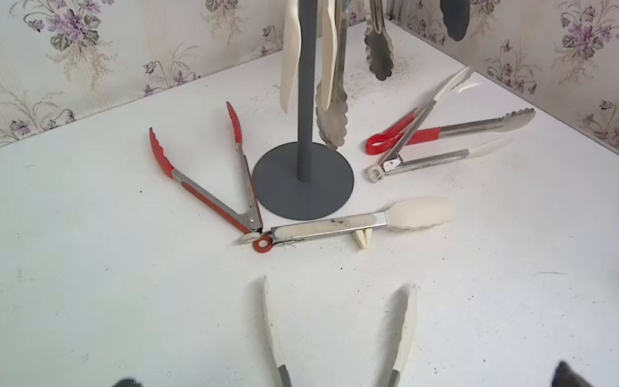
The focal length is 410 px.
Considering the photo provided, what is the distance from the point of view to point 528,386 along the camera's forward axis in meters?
0.399

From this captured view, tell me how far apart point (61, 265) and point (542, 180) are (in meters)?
0.629

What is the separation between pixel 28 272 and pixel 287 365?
29.4 cm

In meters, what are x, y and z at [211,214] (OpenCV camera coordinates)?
(-0.119, 0.023, 0.530)

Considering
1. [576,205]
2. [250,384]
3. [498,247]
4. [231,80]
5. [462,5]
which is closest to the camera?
[462,5]

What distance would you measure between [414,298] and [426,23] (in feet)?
2.305

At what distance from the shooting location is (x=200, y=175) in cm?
57.4

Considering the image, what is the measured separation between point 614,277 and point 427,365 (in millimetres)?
272

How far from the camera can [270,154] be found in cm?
59.6

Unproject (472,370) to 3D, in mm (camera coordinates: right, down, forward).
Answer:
(165, 165, 409)

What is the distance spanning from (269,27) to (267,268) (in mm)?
498

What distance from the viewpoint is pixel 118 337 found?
432 millimetres

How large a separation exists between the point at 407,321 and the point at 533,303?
16.2 centimetres

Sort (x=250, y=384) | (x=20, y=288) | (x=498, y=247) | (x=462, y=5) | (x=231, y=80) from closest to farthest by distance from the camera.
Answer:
(x=462, y=5)
(x=250, y=384)
(x=20, y=288)
(x=498, y=247)
(x=231, y=80)

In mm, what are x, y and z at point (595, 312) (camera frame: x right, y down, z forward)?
(328, 128, 449)

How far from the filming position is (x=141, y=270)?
480mm

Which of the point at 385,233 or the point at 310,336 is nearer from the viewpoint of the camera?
the point at 310,336

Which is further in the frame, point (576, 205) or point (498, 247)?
point (576, 205)

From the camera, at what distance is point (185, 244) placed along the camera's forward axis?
503 millimetres

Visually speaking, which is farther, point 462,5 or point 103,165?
point 103,165

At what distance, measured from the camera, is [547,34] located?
28.46 inches

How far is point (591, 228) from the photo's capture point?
1.723ft

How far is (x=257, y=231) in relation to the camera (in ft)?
1.657
